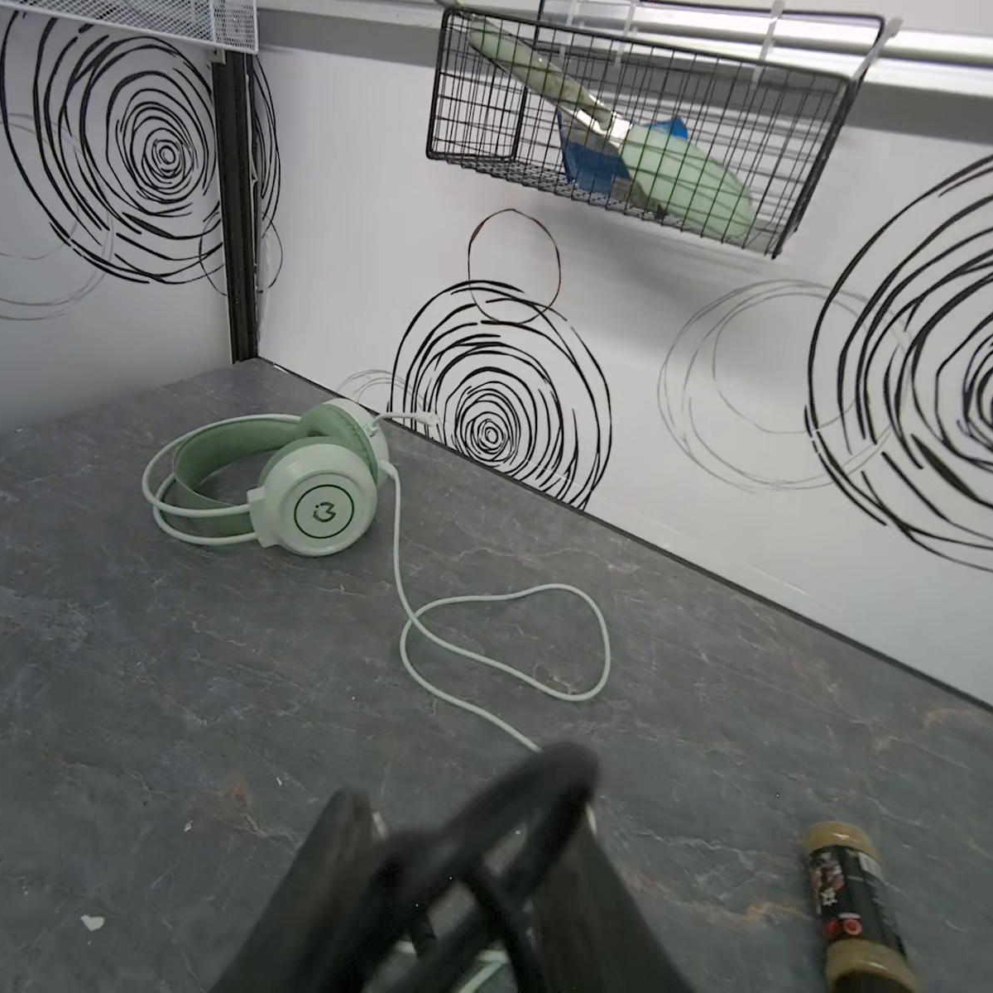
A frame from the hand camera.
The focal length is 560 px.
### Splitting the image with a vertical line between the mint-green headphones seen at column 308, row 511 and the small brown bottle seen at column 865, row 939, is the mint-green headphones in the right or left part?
left

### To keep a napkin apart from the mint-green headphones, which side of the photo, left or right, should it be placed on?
right

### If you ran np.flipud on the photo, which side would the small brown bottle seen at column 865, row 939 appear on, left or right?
right

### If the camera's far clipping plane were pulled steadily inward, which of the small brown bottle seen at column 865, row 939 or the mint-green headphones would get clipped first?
the mint-green headphones

